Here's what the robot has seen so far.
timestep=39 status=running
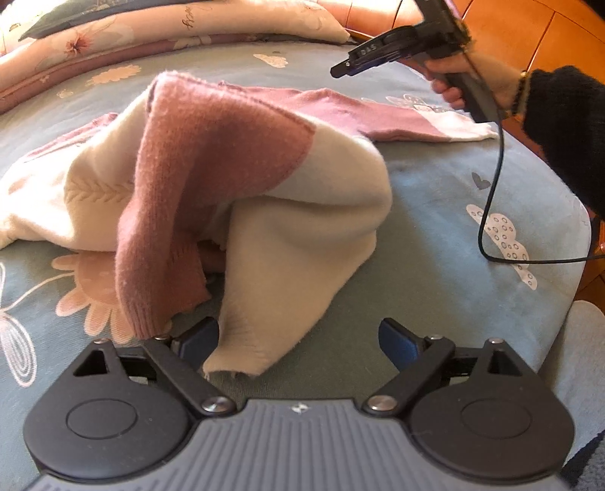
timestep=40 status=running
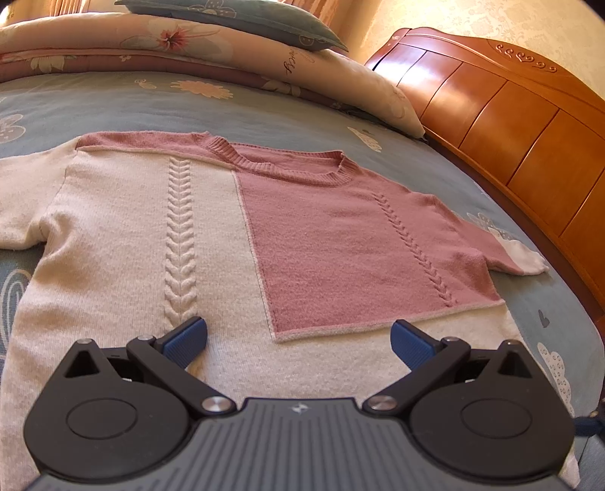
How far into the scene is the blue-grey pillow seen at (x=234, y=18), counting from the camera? 55.7 cm
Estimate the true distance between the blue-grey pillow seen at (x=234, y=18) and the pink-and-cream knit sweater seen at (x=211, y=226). 73.4 cm
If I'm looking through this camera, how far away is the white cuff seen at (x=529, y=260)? 43.6 cm
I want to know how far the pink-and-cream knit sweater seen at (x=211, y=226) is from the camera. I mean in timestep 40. 20.0 cm
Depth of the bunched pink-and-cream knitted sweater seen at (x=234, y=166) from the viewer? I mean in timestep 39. 11.3 cm
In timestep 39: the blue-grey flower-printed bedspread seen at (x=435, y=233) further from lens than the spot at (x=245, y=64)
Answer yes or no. no
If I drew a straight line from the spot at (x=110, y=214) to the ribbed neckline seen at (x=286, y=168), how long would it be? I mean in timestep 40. 21.3 cm
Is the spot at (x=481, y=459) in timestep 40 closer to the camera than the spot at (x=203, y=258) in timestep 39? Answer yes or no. yes
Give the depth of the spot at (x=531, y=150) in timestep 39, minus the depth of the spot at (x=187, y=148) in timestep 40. 26.0 cm
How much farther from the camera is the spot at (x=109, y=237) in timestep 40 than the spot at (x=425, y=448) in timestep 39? 10.6 cm
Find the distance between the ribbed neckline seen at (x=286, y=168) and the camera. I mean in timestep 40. 32.5 cm
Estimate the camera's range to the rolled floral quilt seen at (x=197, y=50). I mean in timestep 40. 53.4 cm
